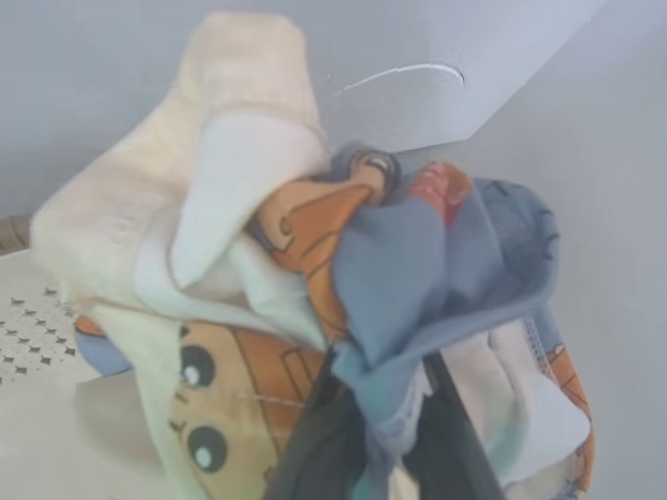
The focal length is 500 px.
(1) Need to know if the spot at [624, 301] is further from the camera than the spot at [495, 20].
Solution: Yes
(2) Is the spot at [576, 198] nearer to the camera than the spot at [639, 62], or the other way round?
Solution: The spot at [576, 198]
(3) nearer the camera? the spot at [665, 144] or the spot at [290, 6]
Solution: The spot at [290, 6]
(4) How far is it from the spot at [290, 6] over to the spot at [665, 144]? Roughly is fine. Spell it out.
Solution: Four hundred forty-four millimetres
